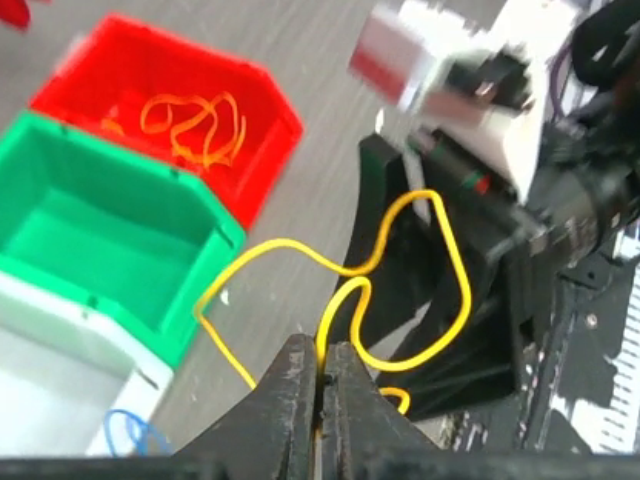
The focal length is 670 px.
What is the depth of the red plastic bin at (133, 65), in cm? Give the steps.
Physical size ≈ 18.6 cm
Edge pixels: (75, 48), (283, 165)
Apparent size = √((283 − 75)² + (165 − 48)²) = 239 px
Distance from the camera = focal length × physical size / apparent size = 670 × 18.6 / 239 = 52.1 cm
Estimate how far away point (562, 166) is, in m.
0.27
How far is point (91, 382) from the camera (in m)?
0.47
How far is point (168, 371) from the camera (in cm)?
44.9
